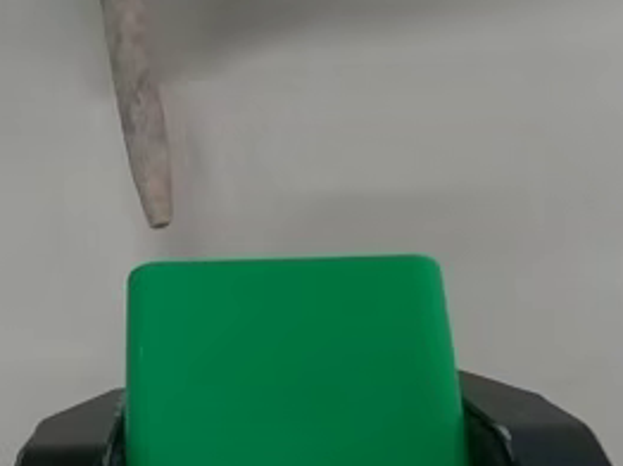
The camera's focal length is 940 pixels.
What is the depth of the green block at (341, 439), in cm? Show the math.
Physical span ≈ 2.7 cm
Opposite edges: (128, 451), (463, 433)
Span in pixels = √((463 − 128)² + (451 − 433)²) = 335 px
Distance from the camera = focal length × physical span / span in pixels = 940 × 2.7 / 335 = 7.6 cm
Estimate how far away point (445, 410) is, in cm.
7.6
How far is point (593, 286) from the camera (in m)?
0.11
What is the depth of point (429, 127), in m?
0.12
